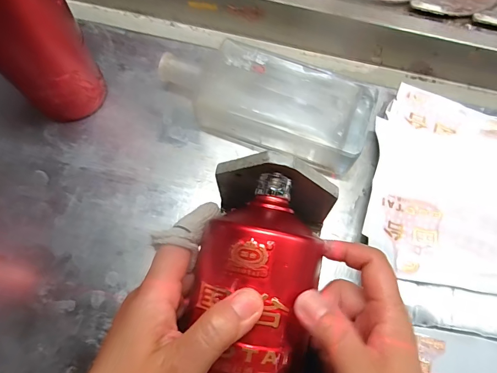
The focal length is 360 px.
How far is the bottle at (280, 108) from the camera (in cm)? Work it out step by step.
Edges: (158, 64), (367, 137)
Actual size ≈ 23.3 cm
Size in pixels = √((367 - 158)² + (137 - 64)²) = 221 px
Distance = focal length · actual size / size in pixels = 360 · 23.3 / 221 = 38.0 cm
